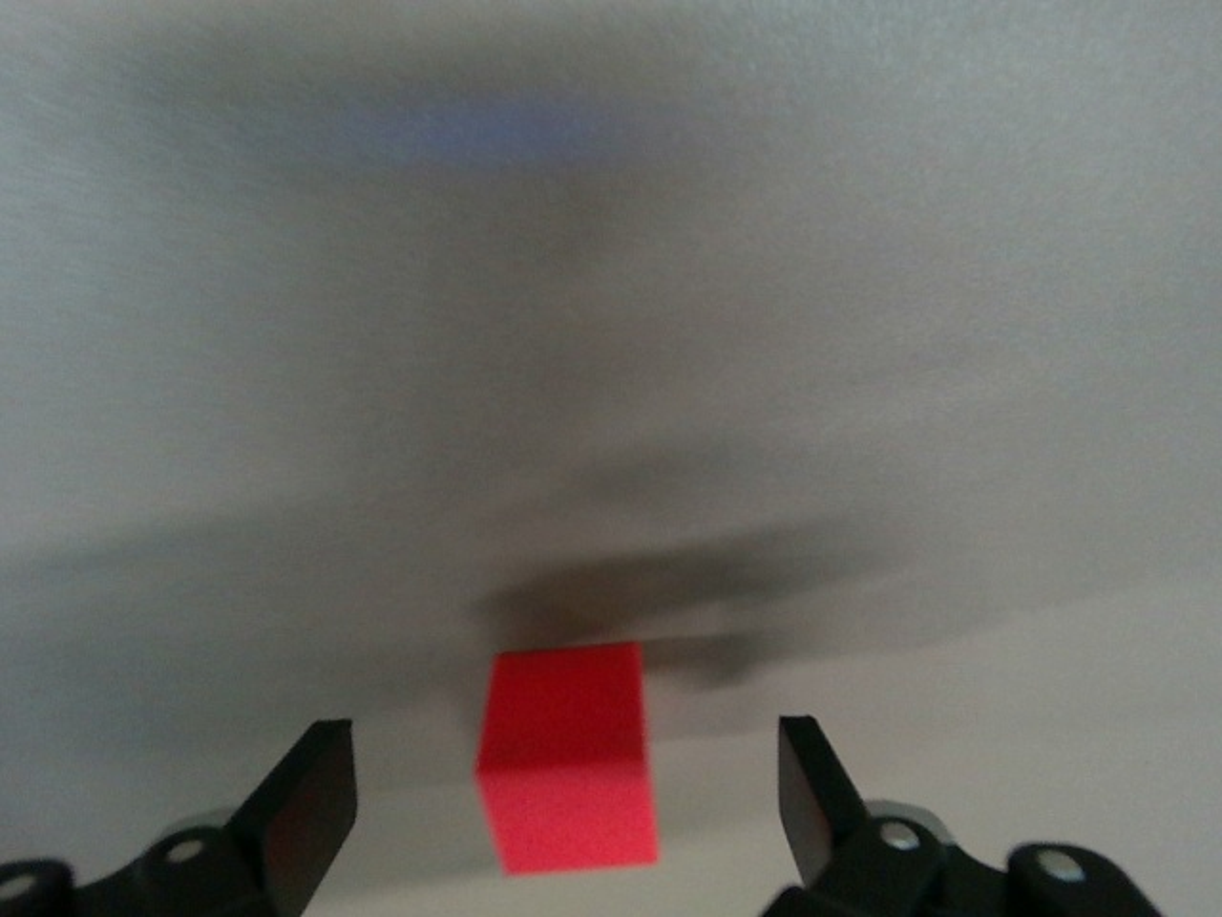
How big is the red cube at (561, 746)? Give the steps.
True size ≈ 4.8 cm
Edge pixels: (553, 649), (571, 868)
Size in the image = √((571 - 553)² + (868 - 649)²) = 220 px
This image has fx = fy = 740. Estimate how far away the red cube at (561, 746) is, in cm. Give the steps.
Distance = focal length × true size / size in the image = 740 × 4.8 / 220 = 16.1 cm
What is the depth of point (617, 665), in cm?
17.5
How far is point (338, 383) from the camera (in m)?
0.14
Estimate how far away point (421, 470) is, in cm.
15.4
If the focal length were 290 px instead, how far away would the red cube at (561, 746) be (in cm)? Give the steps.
Distance = focal length × true size / size in the image = 290 × 4.8 / 220 = 6.3 cm
